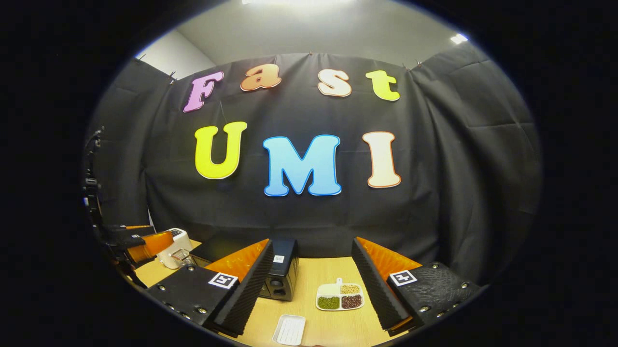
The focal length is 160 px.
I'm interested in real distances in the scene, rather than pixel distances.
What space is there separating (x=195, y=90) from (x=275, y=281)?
117.2 centimetres

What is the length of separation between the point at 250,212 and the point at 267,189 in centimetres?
15.0

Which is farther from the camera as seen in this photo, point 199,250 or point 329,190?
point 329,190

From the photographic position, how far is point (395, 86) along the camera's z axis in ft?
2.294

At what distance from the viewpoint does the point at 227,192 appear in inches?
25.76

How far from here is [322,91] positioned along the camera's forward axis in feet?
2.236

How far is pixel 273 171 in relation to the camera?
0.666 m

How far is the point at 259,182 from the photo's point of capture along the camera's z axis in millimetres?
664

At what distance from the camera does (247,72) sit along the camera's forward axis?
65.2cm

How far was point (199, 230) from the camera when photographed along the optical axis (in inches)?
24.96

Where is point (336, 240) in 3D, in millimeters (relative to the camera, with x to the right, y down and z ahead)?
(122, 333, 652)

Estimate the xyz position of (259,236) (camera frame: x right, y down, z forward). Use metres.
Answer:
(-0.237, 0.319, 0.652)

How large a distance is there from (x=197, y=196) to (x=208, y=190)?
0.091 meters

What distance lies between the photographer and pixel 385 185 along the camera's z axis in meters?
0.664

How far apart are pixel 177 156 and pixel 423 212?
1.381 metres

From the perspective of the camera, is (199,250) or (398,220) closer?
(199,250)

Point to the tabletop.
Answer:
(333, 323)
